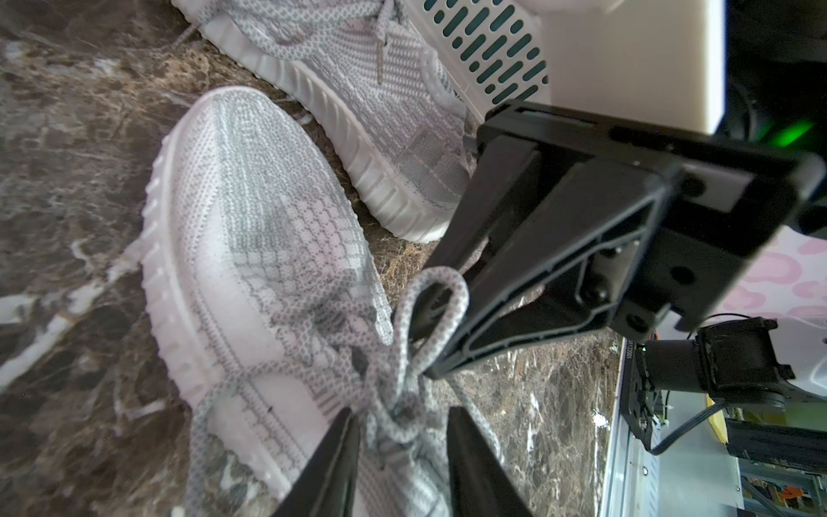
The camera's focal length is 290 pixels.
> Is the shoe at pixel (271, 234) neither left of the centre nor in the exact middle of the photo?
no
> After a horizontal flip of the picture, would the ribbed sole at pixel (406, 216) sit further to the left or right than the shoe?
left
